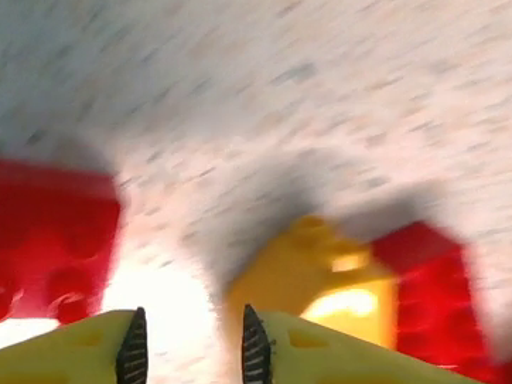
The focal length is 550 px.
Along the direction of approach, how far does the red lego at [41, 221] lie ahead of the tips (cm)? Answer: 2.6 centimetres
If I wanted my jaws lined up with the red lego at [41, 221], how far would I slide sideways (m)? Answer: 0.032 metres left
